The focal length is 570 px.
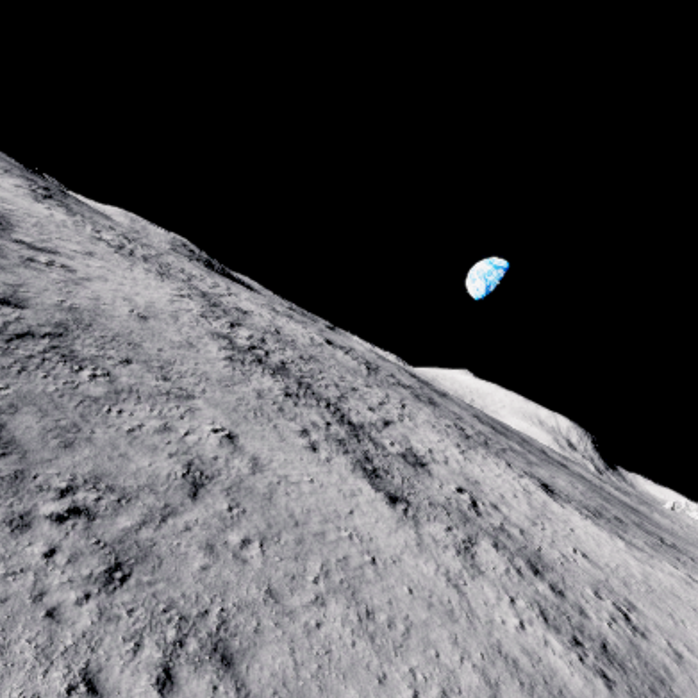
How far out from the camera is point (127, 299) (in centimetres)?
3174

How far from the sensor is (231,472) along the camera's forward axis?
16.5 meters

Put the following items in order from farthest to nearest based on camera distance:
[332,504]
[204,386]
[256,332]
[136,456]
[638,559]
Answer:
[256,332] → [638,559] → [204,386] → [332,504] → [136,456]

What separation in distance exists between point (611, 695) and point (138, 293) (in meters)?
30.8

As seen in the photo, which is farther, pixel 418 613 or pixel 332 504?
pixel 332 504

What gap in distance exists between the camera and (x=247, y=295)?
2841 inches

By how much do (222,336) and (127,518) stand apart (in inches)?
902

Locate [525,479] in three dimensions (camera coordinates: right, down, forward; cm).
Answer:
(1226, 913, 3756)

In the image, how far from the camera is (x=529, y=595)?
17.1 m

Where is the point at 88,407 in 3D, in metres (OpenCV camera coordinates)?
(-6.96, 1.73, 16.34)

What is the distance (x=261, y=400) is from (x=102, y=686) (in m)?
17.0

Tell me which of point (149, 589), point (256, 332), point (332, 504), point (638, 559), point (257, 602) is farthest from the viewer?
point (256, 332)

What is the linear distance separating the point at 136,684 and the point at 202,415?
39.2 feet

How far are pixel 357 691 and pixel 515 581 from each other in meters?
9.54

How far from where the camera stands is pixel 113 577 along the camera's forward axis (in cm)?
1027

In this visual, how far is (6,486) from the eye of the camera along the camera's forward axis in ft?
37.6

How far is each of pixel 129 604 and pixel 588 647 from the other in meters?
12.7

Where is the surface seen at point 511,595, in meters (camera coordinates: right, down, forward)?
(5.02, 7.65, 16.50)

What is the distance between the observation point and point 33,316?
70.0 feet

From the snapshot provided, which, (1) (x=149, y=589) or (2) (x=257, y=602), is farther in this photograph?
(2) (x=257, y=602)

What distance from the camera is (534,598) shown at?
16975 millimetres

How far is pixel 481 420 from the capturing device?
73.0 m

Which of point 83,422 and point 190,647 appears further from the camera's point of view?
point 83,422
